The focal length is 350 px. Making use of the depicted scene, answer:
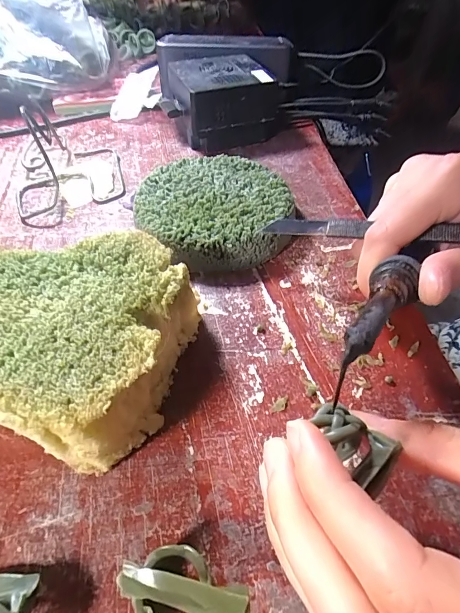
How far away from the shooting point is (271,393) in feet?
0.544

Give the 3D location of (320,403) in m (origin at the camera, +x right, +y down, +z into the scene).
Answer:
(0.042, 0.045, 0.163)

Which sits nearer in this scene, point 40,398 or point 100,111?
point 40,398

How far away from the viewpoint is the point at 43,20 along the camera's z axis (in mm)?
318

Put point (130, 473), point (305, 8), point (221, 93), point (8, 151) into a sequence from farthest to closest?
point (305, 8) → point (8, 151) → point (221, 93) → point (130, 473)

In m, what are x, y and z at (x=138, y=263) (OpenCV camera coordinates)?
(-0.042, -0.020, 0.161)

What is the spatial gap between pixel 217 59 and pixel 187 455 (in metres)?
0.329

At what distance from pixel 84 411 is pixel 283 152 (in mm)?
276

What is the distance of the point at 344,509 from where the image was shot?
8.3 cm

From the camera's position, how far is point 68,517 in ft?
0.437

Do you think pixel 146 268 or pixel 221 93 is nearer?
pixel 146 268

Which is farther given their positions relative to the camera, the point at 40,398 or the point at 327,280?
the point at 327,280

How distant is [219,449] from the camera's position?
0.491 feet

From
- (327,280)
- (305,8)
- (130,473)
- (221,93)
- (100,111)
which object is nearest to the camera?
(130,473)

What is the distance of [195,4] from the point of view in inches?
22.92

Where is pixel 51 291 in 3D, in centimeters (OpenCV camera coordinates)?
(-7.6, -0.6, 15.0)

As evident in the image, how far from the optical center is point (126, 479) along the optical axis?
5.57 inches

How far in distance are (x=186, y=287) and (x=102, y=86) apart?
31.1cm

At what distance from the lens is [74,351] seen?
130mm

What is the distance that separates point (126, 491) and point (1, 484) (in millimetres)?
50

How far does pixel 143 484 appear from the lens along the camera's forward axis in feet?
0.461

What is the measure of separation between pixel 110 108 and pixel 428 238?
32.6 centimetres

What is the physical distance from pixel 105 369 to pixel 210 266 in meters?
0.102
